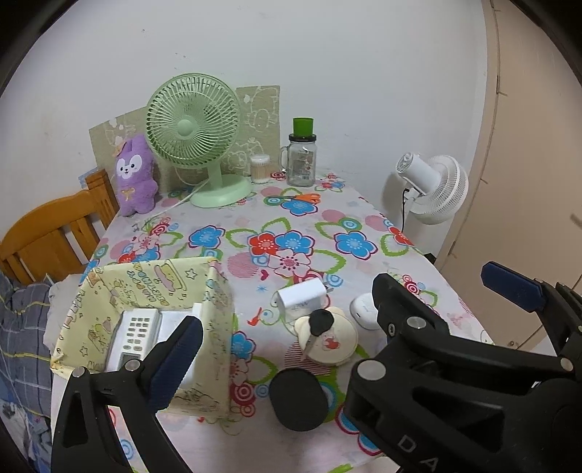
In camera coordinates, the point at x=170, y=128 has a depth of 0.336m.
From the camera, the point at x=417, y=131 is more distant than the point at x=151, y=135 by 0.345m.
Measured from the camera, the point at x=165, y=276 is 0.233m away.
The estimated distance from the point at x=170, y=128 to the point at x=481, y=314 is 1.629m.
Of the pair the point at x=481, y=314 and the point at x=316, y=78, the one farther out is the point at x=481, y=314.
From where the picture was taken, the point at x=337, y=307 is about 0.288m away.
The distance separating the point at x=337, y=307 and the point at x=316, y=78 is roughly 0.634m.
